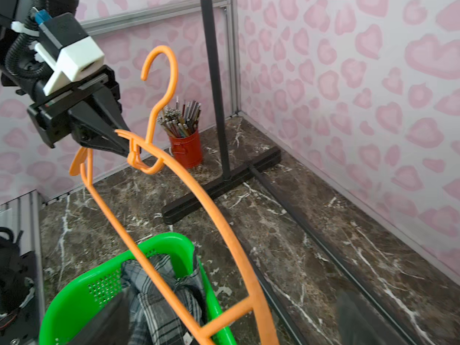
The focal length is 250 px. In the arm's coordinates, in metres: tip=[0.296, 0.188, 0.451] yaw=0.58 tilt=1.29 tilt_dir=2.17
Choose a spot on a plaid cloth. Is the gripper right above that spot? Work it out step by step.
Plaid cloth: at (147, 311)
Spot straight below the gripper: below the image
Offset right in the image ≈ -0.134 m
Offset up in the image ≈ 0.062 m
Image right, in the arm's axes = (cos(yaw), sin(yaw)) = (cos(0.58), sin(0.58)) = (0.836, 0.548)
Image up, in the arm's axes = (-sin(yaw), cos(yaw)) = (-0.548, 0.836)
Move = offset right × image right + offset up × image up = -0.134 × (0.836, 0.548) + 0.062 × (-0.548, 0.836) = (-0.146, -0.022) m
Target = tip + move = (0.296, 0.188) + (-0.146, -0.022) = (0.150, 0.166) m
Length of the move = √((-0.146)² + (-0.022)²) = 0.148 m
Lined up (within 0.02 m)? 0.148 ≥ 0.02, so no
